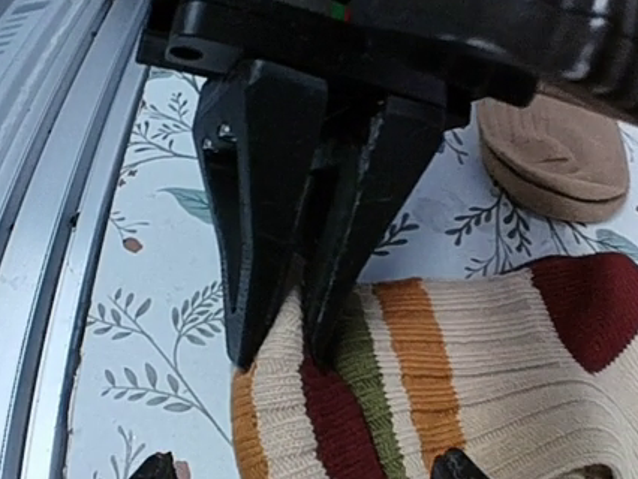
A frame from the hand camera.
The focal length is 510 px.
the floral cloth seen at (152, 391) offset from gripper (L/R): 1.9 inches left
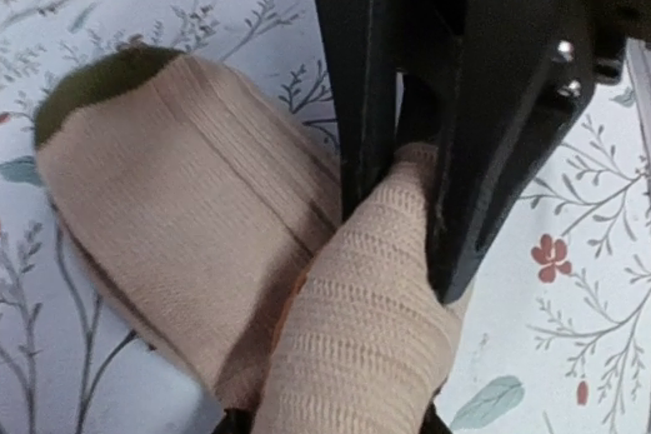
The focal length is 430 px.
the floral cloth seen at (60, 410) offset from gripper (L/R): 3.1 inches left
